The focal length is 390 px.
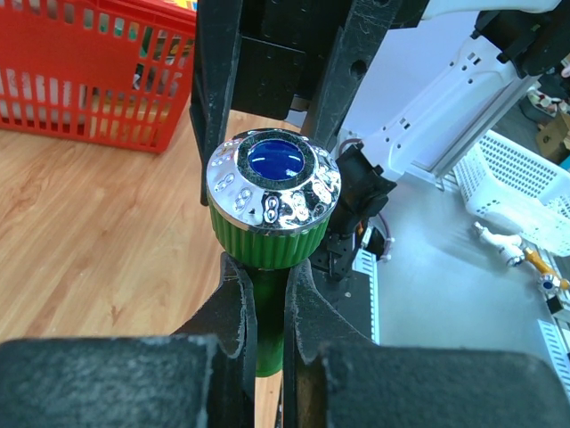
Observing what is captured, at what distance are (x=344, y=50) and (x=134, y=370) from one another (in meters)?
0.182

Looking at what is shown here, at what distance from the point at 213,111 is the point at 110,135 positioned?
0.428 metres

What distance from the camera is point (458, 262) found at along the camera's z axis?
2.365 ft

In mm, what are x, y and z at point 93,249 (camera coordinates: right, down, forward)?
(-230, 42, 456)

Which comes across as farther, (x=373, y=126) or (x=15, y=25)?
(x=373, y=126)

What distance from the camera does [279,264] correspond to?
109mm

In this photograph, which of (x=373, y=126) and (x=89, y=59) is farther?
(x=373, y=126)

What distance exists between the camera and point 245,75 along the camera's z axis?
0.720ft

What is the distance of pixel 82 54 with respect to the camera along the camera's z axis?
1.432 ft

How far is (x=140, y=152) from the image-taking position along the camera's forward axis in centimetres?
58.5

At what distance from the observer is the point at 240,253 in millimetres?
107

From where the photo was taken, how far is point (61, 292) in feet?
1.344

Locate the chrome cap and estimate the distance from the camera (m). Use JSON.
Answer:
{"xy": [273, 193], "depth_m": 0.099}

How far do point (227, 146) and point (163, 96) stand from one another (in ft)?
1.452

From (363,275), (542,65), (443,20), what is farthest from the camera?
(443,20)

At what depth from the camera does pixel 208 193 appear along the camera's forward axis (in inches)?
4.13

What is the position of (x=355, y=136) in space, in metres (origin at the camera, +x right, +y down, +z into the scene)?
(0.159, -0.173, 0.872)

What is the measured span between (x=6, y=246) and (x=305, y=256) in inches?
17.31
